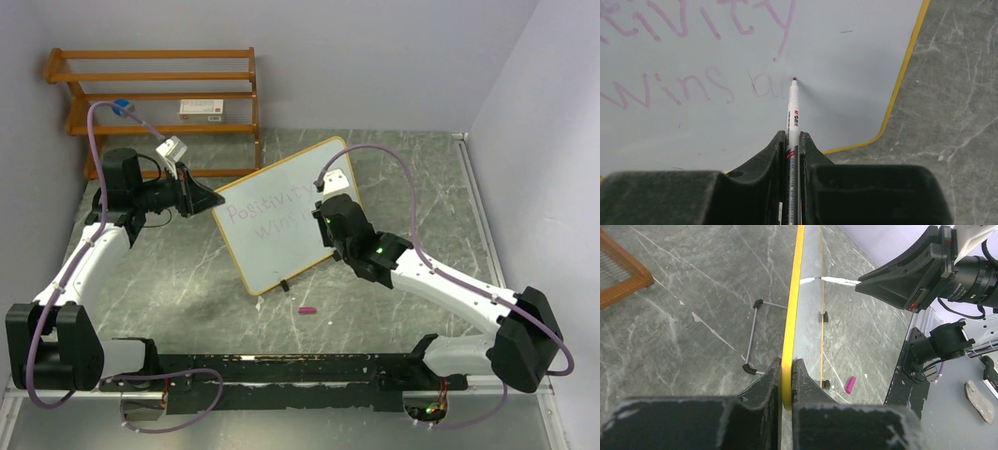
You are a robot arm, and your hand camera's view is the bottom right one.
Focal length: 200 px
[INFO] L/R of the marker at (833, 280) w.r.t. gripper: right
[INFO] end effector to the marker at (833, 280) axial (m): 0.209
